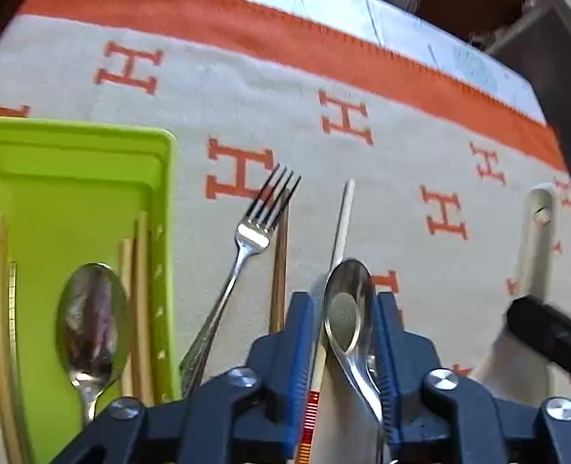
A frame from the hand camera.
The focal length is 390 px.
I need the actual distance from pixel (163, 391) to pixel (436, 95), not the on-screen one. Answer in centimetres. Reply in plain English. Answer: Measured point to point, pixel (163, 391) and pixel (436, 95) are 37.4 cm apart.
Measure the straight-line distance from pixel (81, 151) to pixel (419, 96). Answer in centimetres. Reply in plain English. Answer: Going straight from pixel (81, 151) to pixel (419, 96) covers 31.5 cm.
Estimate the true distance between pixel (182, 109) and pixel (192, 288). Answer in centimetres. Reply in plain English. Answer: The real-world distance between pixel (182, 109) and pixel (192, 288) is approximately 12.2 cm.
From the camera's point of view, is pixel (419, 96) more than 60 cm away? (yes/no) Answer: No.
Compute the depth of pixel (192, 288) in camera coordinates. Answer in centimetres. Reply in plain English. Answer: The camera is separated from pixel (192, 288) by 21.5 cm.
